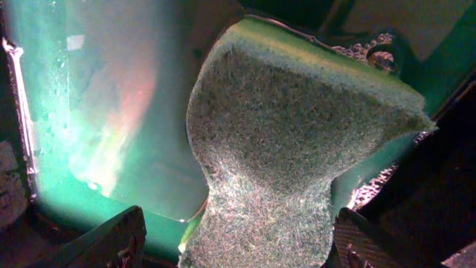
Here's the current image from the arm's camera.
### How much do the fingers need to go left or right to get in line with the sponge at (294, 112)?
Something like 17 mm right.

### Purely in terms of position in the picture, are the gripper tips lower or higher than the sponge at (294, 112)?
The gripper tips are lower in the picture.

